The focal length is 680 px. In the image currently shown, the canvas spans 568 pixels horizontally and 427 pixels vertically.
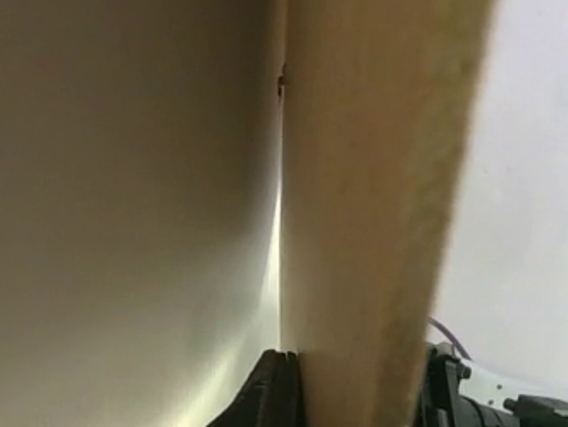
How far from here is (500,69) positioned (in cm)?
82.3

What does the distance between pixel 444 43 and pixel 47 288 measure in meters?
0.140

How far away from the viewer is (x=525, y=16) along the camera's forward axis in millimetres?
787

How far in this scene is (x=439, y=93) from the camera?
0.045m

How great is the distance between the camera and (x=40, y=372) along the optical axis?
0.170 meters

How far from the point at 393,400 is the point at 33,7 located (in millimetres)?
109

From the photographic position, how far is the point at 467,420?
42.3 cm

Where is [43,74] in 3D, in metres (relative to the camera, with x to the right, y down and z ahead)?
(-0.048, -0.028, 0.143)

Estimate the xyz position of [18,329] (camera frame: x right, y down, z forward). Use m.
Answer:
(-0.061, 0.027, 0.157)

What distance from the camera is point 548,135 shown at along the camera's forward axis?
837 millimetres

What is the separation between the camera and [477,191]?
2.967 ft

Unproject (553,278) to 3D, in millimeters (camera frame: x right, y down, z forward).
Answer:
(377, 90, 920)

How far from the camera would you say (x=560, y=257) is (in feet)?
2.959

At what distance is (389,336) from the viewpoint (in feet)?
0.182
